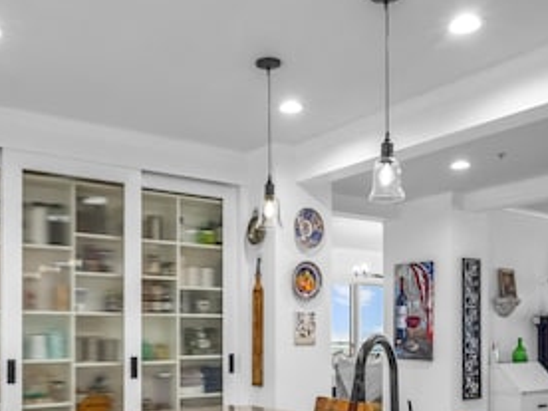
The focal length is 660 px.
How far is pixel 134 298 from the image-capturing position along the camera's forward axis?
4433 mm

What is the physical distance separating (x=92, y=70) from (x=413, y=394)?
170 inches

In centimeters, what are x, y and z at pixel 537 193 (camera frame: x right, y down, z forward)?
(223, -9, 572)

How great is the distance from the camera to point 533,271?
7.19 meters

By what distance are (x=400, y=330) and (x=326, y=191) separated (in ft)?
6.58

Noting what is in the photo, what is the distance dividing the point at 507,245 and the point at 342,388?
2.86 metres

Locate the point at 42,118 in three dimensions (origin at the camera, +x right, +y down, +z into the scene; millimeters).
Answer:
(-1457, -539, 4231)

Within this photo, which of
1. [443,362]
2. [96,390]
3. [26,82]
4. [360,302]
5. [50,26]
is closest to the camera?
[50,26]

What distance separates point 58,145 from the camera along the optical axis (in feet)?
14.1

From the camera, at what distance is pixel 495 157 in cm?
505

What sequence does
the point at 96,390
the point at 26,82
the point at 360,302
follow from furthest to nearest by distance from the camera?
the point at 360,302 > the point at 96,390 > the point at 26,82

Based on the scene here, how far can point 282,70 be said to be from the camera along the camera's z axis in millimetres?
3552

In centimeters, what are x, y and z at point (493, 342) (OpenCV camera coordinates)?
(218, 137, 654)

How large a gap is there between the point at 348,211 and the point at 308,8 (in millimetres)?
3826

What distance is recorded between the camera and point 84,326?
4.41m

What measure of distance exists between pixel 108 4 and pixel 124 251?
2011 millimetres

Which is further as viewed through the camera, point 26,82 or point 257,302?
point 257,302

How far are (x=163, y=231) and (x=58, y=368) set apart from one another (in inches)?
47.4

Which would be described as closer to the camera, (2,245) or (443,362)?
(2,245)

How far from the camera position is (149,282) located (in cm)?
469

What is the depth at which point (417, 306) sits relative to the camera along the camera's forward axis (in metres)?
6.26

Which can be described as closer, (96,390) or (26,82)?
(26,82)

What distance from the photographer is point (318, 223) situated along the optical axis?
507cm
